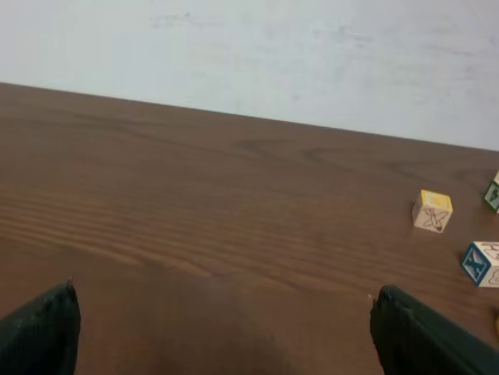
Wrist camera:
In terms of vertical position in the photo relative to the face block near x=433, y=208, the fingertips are further down.
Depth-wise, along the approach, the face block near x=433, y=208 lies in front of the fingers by 26.7 cm.
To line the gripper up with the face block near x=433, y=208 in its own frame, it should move 21.5 cm right and 13.7 cm down.
